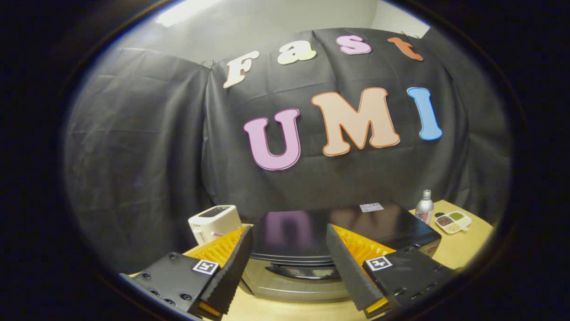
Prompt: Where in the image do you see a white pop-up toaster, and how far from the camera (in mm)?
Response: <214, 222>, 423 mm

